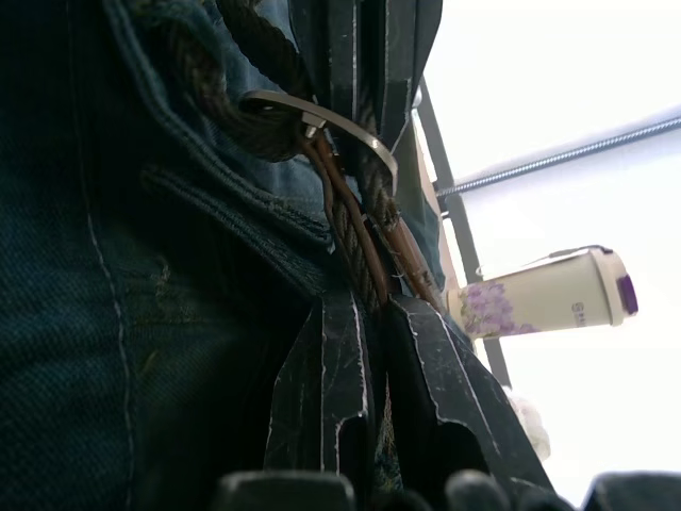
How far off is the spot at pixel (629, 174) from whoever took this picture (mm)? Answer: 711 mm
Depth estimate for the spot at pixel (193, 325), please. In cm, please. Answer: 10.0 cm
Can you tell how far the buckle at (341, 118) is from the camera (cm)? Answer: 9.1 cm
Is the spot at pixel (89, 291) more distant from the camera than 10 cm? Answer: no
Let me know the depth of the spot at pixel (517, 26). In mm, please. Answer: 727 mm
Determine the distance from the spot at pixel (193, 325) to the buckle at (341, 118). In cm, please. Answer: 5.9 cm
